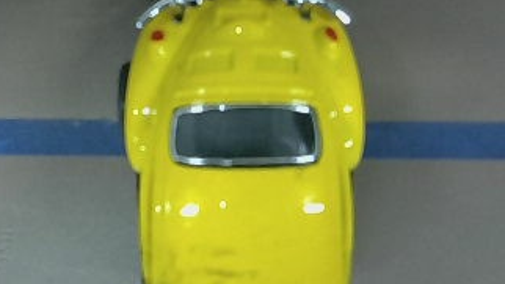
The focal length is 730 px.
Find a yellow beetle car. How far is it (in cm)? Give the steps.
Location: (242, 98)
Endpoints: (140, 217), (352, 217)
Apparent size = 352 - 140 = 212 px
Physical size: about 3.9 cm
Distance from the camera = focal length * physical size / apparent size = 730 * 3.9 / 212 = 13.4 cm
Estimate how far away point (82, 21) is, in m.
0.163
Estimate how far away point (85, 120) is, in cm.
17.3
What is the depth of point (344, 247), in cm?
13.3
